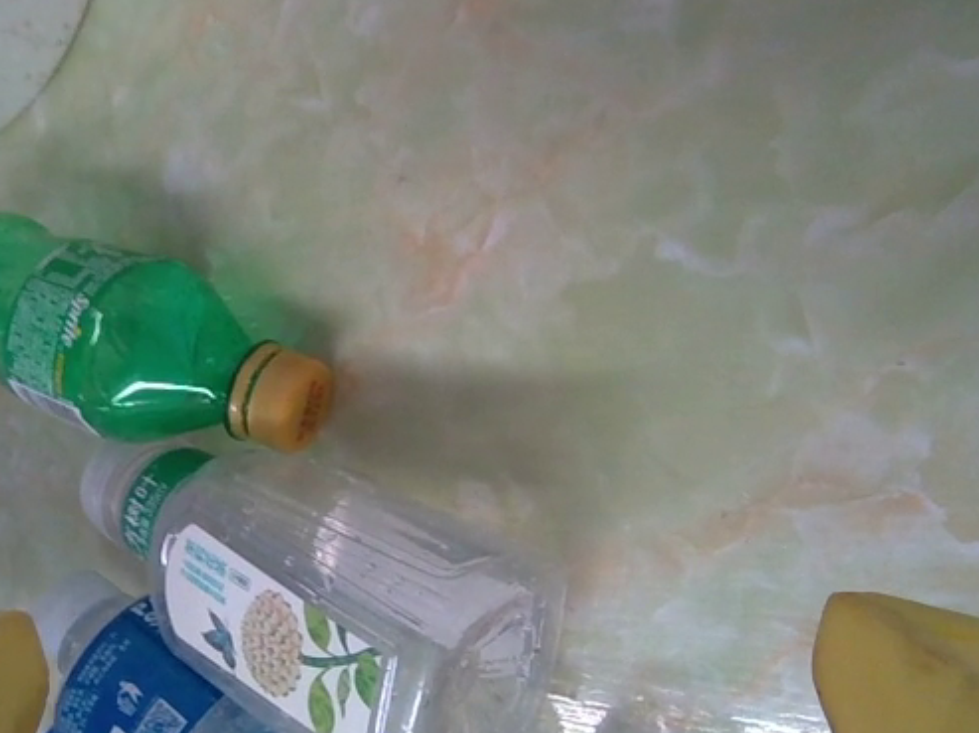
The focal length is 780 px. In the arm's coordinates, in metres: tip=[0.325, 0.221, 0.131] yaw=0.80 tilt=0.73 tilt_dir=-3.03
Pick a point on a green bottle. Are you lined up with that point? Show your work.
Green bottle: at (90, 328)
Spot straight below the gripper: (696, 484)
Offset right in the image ≈ -0.158 m
Offset up in the image ≈ 0.043 m
Image right, in the arm's axes = (cos(yaw), sin(yaw)) = (cos(0.80), sin(0.80)) = (0.697, 0.717)
Image up, in the arm's axes = (-sin(yaw), cos(yaw)) = (-0.717, 0.697)
Move = offset right × image right + offset up × image up = -0.158 × (0.697, 0.717) + 0.043 × (-0.717, 0.697) = (-0.141, -0.083) m
New position = tip + move = (0.325, 0.221) + (-0.141, -0.083) = (0.184, 0.138) m
Length of the move = √((-0.141)² + (-0.083)²) = 0.164 m
Lined up (within 0.02 m)? 0.164 ≥ 0.02, so no
